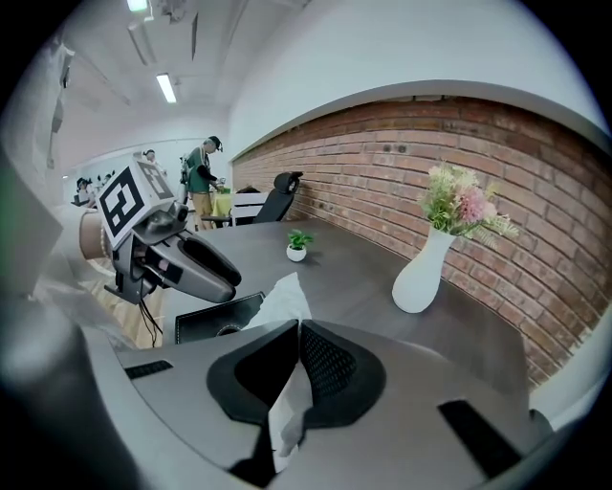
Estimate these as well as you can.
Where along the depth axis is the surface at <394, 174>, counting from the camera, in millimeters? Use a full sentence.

The range from the camera to the surface at <394, 174> is 525 mm.

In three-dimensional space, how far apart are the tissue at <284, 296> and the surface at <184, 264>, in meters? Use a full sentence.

Between the tissue at <284, 296> and the surface at <184, 264>, the distance is 0.109 m.

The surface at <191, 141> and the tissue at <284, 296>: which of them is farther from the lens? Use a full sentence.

Out of the surface at <191, 141> and the tissue at <284, 296>, the one further from the camera is the surface at <191, 141>.

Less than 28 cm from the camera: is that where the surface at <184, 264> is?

yep

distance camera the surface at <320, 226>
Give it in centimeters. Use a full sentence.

In camera coordinates, the surface at <320, 226> has a depth of 82.6 cm.

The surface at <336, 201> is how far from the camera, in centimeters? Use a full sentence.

Along the camera's viewing axis, the surface at <336, 201> is 83.8 cm out.

